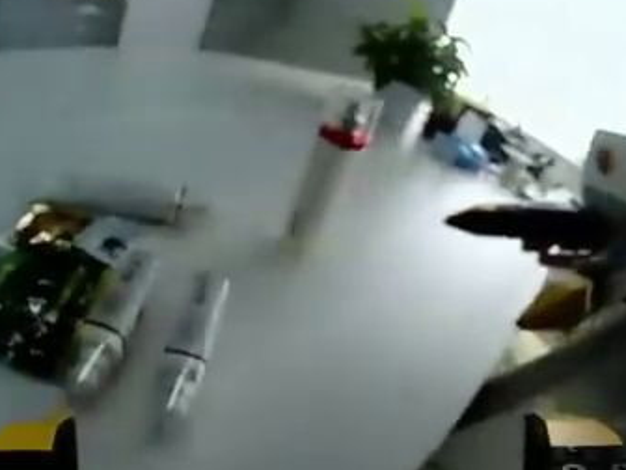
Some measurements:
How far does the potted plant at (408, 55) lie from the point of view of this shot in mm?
986
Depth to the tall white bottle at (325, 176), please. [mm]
348
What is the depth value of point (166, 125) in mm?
560
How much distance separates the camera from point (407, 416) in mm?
265
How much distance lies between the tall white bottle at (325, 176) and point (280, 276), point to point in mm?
98
